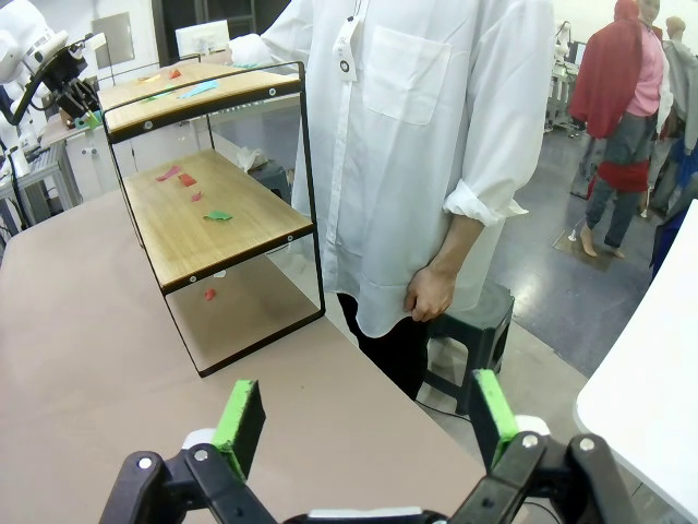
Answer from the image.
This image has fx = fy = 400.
From the camera's point of view, is point x=155, y=30 or point x=178, y=399 farther away? point x=155, y=30
Let me know how far beyond point x=492, y=213 point x=644, y=141 sits along the viewing direction. 1036 mm
Which one is less deep in the scene, point x=309, y=452 or point x=512, y=274? point x=309, y=452
For this image, determine the depth of point x=34, y=80. 491 mm
In three-dimensional space, how far apart are point x=644, y=141 and point x=34, y=80? 2438 mm
How far do you reckon point x=178, y=399 is from point x=155, y=30? 6615 mm
